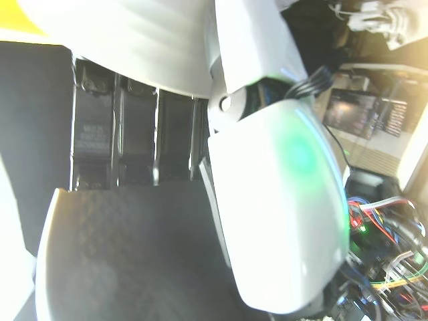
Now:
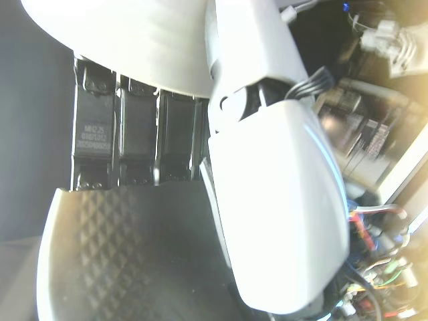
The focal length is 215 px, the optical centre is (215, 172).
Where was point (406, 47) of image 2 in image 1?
[396, 22]
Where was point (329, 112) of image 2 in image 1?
[339, 100]
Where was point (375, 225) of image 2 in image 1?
[391, 217]
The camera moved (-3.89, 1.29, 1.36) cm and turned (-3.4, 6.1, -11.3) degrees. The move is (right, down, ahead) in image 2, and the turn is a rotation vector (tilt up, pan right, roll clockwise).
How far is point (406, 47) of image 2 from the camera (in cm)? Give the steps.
Same point in image 1: (396, 22)
Lens distortion: too large to triangulate
Depth by eye ≈ 76.3 cm
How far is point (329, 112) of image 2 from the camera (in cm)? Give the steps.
Same point in image 1: (339, 100)
Lens distortion: small
Without the rotation = (339, 100) rotated by (3.4, -6.1, 11.3) degrees = (324, 113)
Shift in x = 324 − 329 = -5 px, too small to triangulate
Depth by eye ≈ 251.7 cm
